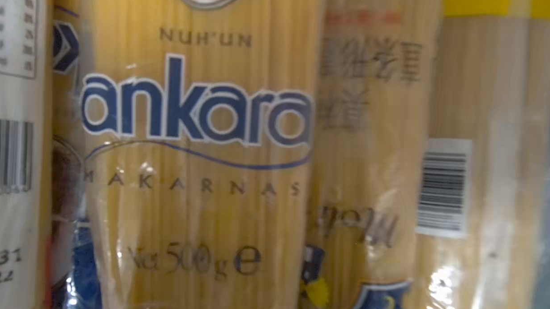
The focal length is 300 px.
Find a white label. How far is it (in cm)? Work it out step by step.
Pixel: (446, 186)
Opposite edges: (441, 236), (449, 139)
Apparent size = sqrt((449 - 441)^2 + (236 - 139)^2) = 97 px
Physical size ≈ 3.8 cm
Depth = focal length * physical size / apparent size = 300 * 3.8 / 97 = 11.8 cm
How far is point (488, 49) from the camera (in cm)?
12.0
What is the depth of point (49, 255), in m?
0.11
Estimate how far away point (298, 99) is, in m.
0.10
